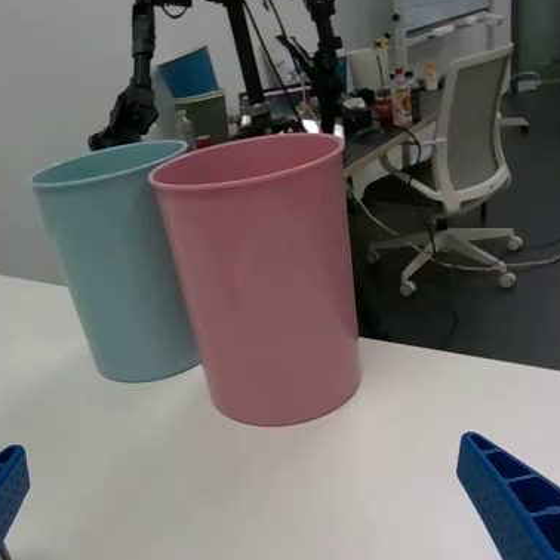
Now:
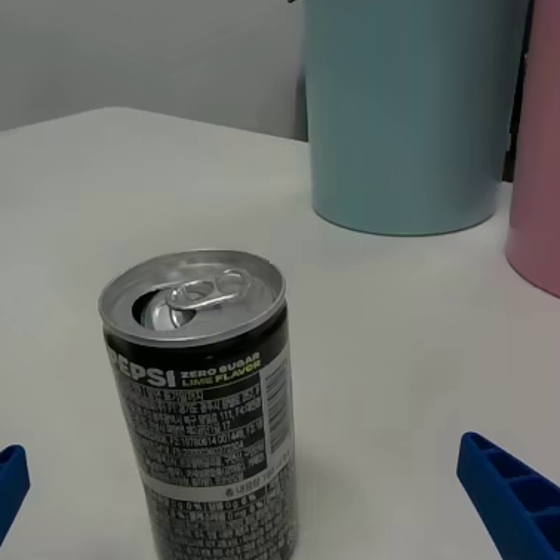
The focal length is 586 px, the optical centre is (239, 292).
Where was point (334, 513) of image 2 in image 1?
out of view
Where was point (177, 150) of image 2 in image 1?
[5, 313]
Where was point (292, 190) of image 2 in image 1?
[84, 346]
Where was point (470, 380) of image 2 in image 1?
[152, 491]
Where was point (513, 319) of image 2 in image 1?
[194, 441]
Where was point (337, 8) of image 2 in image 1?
[69, 247]
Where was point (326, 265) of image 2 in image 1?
[91, 415]
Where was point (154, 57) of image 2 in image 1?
[4, 192]
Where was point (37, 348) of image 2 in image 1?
out of view
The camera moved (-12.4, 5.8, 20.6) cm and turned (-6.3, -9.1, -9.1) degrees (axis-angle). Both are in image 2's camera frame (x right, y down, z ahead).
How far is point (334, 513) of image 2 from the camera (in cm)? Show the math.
Match in image 1: out of view, so can't triangulate
Estimated depth ~ 21.7 cm
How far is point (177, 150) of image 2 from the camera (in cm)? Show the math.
Match in image 1: (5, 313)
Lens distortion: small
Without the rotation = (5, 313) rotated by (6.3, 9.1, 9.1) degrees = (111, 221)
Shift in y = 221 - 150 = 71 px
Pixels from centre = 221 - 292 = -71 px
Depth = (focal length * move down - pixels from centre * move ahead) / shift = (586 * 5.8 - (-71) * 20.6) / 71 = (3398.8 - (-1462.6)) / 71 = 4861.4 / 71 = 68.5 cm
